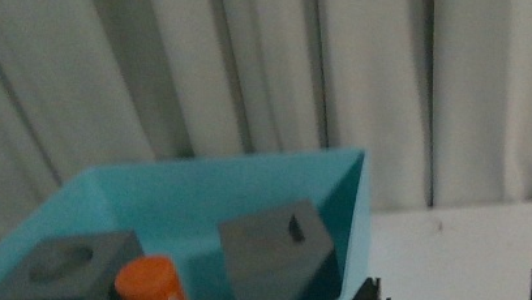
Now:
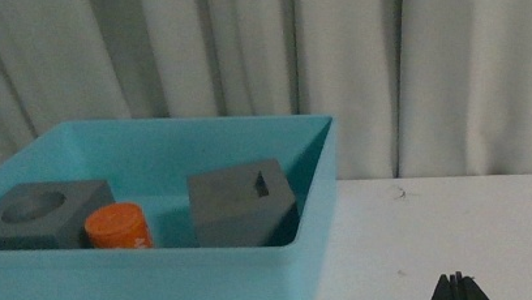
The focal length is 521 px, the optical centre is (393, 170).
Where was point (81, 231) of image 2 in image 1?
[111, 289]
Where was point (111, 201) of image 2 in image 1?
[140, 254]
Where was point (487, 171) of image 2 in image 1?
[526, 198]
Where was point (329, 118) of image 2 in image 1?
[361, 150]
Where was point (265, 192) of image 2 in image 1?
[301, 238]
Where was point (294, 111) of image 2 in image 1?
[322, 143]
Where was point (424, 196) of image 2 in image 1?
[463, 227]
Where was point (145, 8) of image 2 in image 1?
[167, 48]
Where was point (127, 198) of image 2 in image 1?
[156, 248]
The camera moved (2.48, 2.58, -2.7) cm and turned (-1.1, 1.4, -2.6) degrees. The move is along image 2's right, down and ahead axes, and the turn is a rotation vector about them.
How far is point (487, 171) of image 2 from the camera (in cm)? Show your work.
Same point in image 1: (526, 198)
Lens distortion: small
Without the rotation = (526, 198) rotated by (1.1, -1.4, 2.6) degrees = (511, 194)
Shift in x = 511 - 487 = 24 px
Pixels from centre = 511 - 393 = 118 px
Depth = (focal length * move right - pixels from centre * move ahead) / shift = (521 * 2.48 - 118 * (-2.7)) / 24 = (1292.08 - (-318.6)) / 24 = 1610.68 / 24 = 67.1 cm
